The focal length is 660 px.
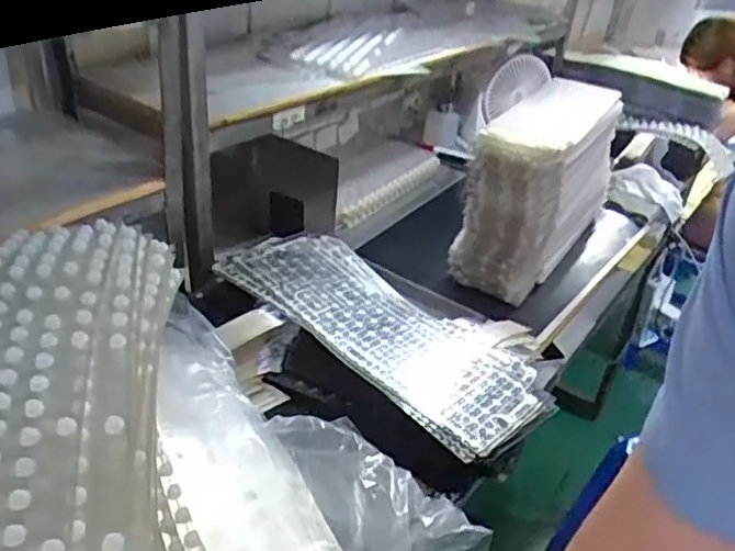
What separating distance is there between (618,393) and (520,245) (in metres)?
1.391

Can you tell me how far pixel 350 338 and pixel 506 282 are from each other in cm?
36.6

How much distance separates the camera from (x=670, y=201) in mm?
1497

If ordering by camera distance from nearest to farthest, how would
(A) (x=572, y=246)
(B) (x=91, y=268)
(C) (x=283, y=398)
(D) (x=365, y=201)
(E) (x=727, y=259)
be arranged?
(E) (x=727, y=259) < (B) (x=91, y=268) < (C) (x=283, y=398) < (A) (x=572, y=246) < (D) (x=365, y=201)

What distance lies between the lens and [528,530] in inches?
74.37

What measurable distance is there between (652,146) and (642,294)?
0.562 m

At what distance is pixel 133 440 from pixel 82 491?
0.133 feet

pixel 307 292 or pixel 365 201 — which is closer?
pixel 307 292

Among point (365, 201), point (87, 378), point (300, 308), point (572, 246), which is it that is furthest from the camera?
point (365, 201)

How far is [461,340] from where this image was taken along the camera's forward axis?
0.776m

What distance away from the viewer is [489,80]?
5.627ft

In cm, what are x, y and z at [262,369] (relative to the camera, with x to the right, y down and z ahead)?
(-11.9, 10.7, 75.4)

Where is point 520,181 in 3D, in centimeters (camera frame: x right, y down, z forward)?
(22.2, -13.6, 96.4)

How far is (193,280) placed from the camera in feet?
3.132

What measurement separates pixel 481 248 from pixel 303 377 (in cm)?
40.7

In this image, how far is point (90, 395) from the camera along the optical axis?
0.397 meters

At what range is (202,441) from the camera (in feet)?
1.663

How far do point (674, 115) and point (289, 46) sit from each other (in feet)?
3.451

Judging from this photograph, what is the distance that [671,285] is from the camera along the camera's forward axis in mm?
2012

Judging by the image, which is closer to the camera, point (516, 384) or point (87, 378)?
point (87, 378)

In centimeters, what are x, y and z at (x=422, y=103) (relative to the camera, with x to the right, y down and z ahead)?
(16.6, -51.5, 199.1)

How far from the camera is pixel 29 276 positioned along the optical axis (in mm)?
496

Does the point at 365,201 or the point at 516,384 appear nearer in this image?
the point at 516,384
